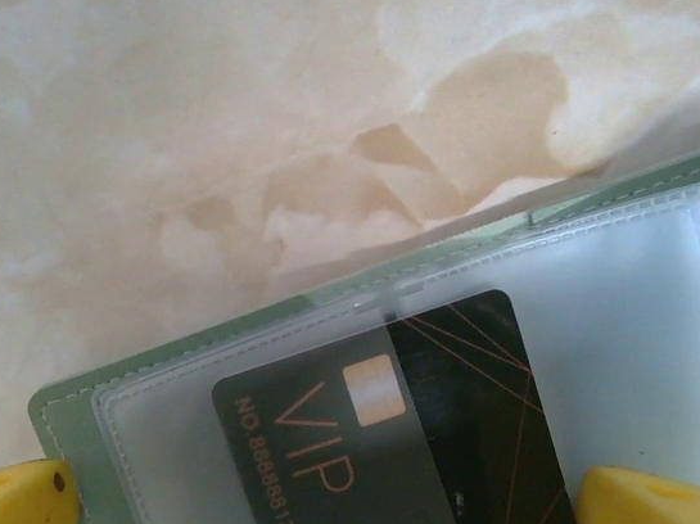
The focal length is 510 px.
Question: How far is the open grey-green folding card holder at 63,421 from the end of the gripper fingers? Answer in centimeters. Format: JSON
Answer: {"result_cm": 5.2}

